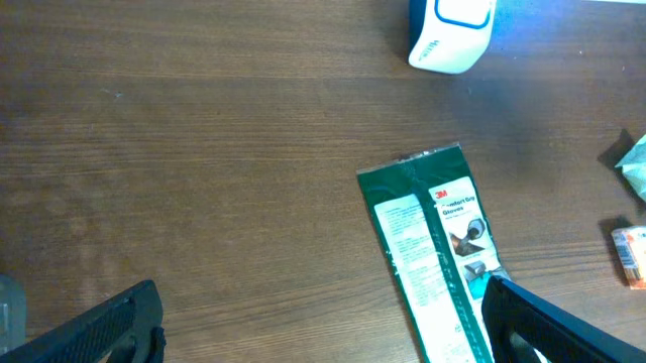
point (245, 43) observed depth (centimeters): 39.2
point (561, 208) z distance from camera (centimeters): 43.5
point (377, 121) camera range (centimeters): 40.6
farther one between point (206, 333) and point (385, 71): point (385, 71)
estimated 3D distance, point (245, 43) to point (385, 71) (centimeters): 17.8
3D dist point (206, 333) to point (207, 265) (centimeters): 6.3
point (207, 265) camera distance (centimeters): 32.4
